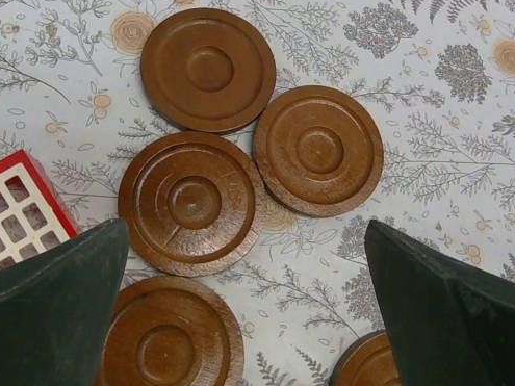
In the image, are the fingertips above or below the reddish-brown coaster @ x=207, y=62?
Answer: below
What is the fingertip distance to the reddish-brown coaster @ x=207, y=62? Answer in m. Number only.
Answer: 0.219
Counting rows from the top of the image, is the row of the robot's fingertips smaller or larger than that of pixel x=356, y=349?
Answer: smaller
